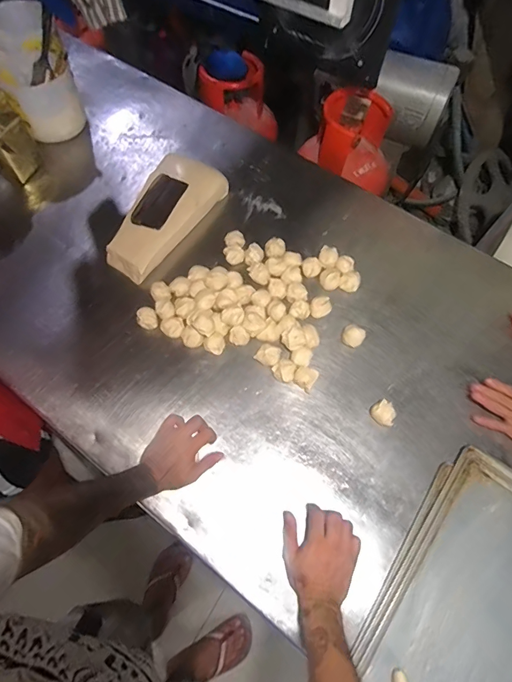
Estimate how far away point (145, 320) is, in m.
0.78
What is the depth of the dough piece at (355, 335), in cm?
77.7
